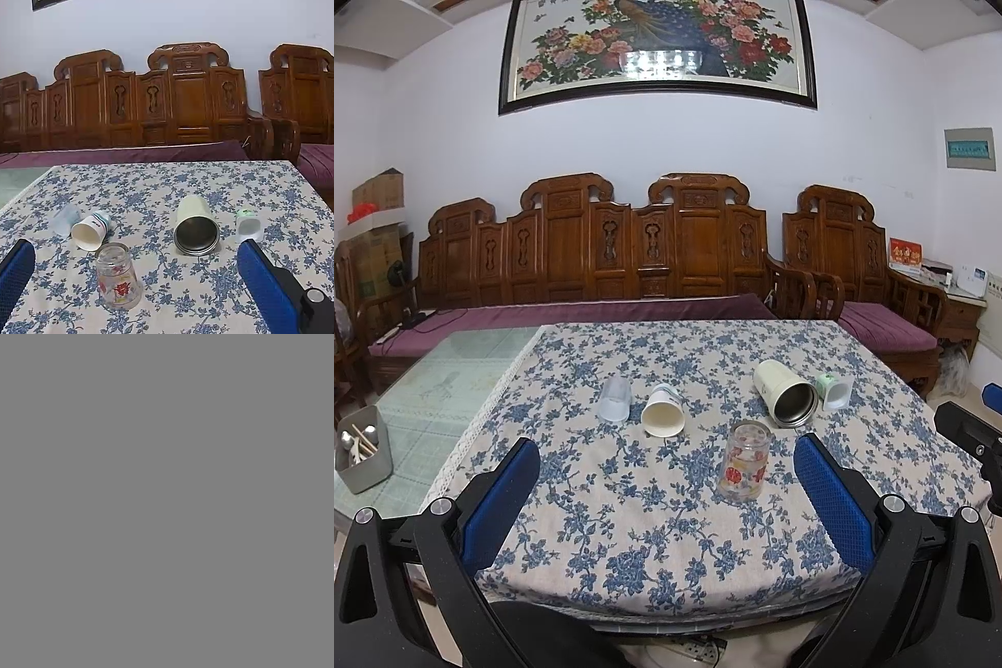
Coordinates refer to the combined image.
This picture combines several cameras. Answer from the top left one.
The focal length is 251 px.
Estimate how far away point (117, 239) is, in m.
0.552
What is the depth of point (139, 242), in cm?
53.4
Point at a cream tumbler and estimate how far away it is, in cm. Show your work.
Position in the image: (195, 226)
Endpoints: (175, 225), (218, 225)
Size in pixels = 218 - 175 = 43 px
Physical size ≈ 8.6 cm
Distance from the camera = focal length · physical size / size in pixels = 251 · 8.6 / 43 = 50.2 cm
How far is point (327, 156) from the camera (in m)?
1.038
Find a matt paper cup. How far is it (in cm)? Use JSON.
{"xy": [91, 230], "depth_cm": 50.5}
